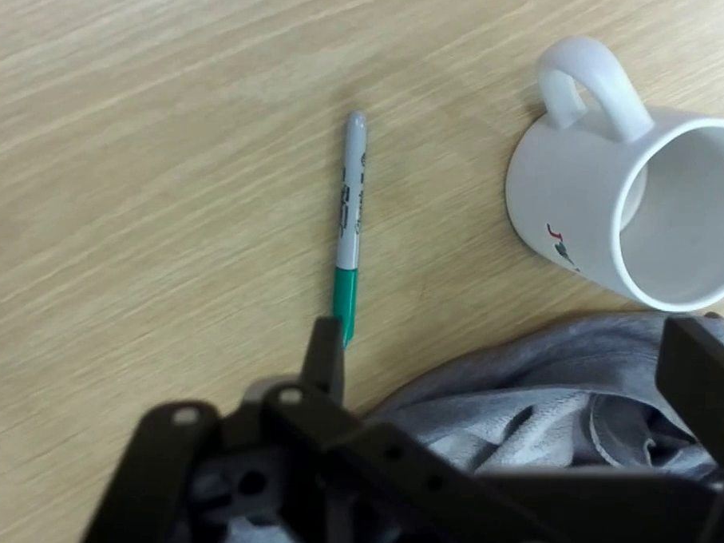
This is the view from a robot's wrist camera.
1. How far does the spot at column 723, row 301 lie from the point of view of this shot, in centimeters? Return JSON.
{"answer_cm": 39.8}
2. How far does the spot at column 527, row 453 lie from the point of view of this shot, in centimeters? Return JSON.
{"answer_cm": 36.6}
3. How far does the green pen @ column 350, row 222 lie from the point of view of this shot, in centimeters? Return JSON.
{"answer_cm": 31.9}
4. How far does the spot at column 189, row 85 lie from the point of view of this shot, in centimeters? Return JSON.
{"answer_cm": 29.2}
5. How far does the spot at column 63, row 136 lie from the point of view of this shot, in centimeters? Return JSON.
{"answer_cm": 28.8}
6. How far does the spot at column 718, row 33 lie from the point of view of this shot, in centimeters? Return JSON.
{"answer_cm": 34.0}
